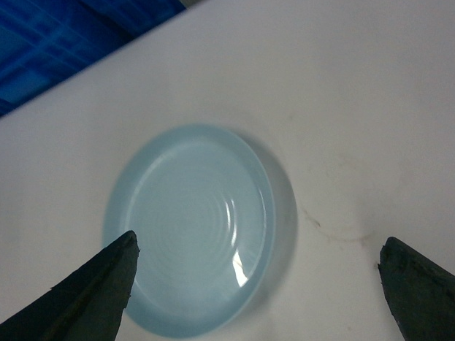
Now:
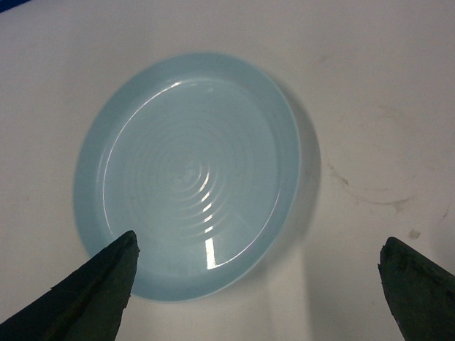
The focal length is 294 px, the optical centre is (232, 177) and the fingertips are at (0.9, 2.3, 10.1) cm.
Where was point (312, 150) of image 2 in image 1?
[288, 198]
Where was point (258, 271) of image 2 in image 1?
[254, 305]
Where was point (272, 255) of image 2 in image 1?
[264, 292]
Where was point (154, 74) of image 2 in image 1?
[159, 143]
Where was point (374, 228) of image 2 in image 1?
[345, 263]
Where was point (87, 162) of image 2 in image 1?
[112, 221]
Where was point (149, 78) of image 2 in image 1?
[156, 146]
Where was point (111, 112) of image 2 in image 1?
[128, 177]
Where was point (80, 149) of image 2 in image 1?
[106, 211]
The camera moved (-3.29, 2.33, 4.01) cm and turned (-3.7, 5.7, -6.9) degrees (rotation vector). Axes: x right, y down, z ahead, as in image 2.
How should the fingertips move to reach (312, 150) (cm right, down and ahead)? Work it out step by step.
Same point in image 1: (288, 198)
Lens distortion: small
Corrected for the turn = (288, 198) rotated by (3.7, -5.7, 6.9) degrees = (256, 184)
Disparity in x = 256 - 312 = -56 px
Pixels from centre = 256 - 232 = 24 px
Depth = (focal length * move right - pixels from centre * move ahead) / disparity = (294 * (-3.29) - 24 * 4.01) / (-56) = (-967.26 - 96.24) / (-56) = -1063.5 / (-56) = 19.0 cm
Right of the camera = (x - centre x) * depth / focal length = (312 - 232) * 19.0 / 294 = 5.2 cm
Down from the camera = (y - centre y) * depth / focal length = (150 - 177) * 19.0 / 294 = -1.7 cm
Offset = (right, down, depth) - fingertips = (5.2, -1.7, 19.0) - (0.9, 2.3, 10.1) = (4.3, -4.0, 8.9) cm
If I closed now, would that point be between the fingertips? no
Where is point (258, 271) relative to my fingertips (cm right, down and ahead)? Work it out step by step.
Same point in image 1: (254, 305)
Lens distortion: small
Corrected for the turn = (254, 305) rotated by (3.7, -5.7, 6.9) degrees = (211, 283)
Disparity in x = 211 - 258 = -47 px
Pixels from centre = 211 - 232 = -21 px
Depth = (focal length * move right - pixels from centre * move ahead) / disparity = (294 * (-3.29) - (-21) * 4.01) / (-47) = (-967.26 - (-84.21)) / (-47) = -883.05 / (-47) = 18.8 cm
Right of the camera = (x - centre x) * depth / focal length = (258 - 232) * 18.8 / 294 = 1.7 cm
Down from the camera = (y - centre y) * depth / focal length = (271 - 177) * 18.8 / 294 = 6.0 cm
Offset = (right, down, depth) - fingertips = (1.7, 6.0, 18.8) - (0.9, 2.3, 10.1) = (0.8, 3.7, 8.7) cm
If I closed now, would that point be between the fingertips? no
